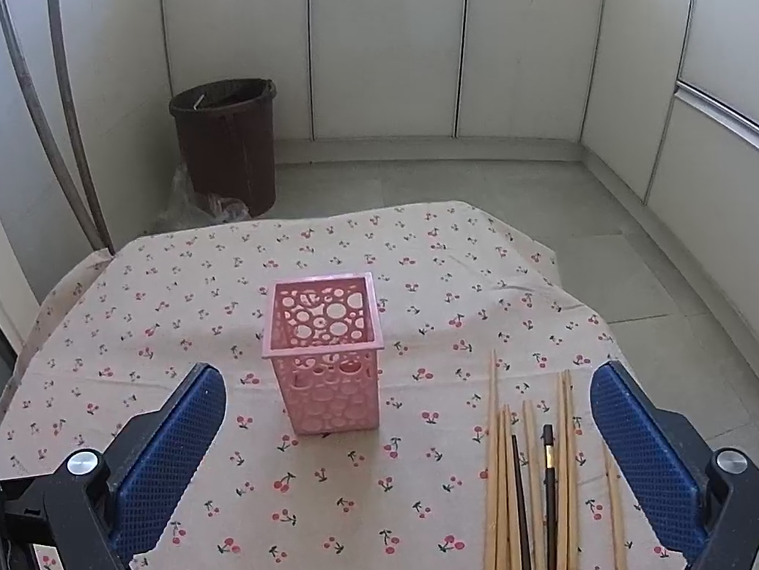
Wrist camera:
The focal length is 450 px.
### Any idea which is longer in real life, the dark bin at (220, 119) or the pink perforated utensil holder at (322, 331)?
dark bin

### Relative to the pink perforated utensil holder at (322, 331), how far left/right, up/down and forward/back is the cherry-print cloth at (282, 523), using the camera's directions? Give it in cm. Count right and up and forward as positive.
(-1.9, -12.3, -9.0)

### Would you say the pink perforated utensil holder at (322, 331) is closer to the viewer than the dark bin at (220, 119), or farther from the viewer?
closer

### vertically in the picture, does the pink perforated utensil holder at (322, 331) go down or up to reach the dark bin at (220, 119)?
up

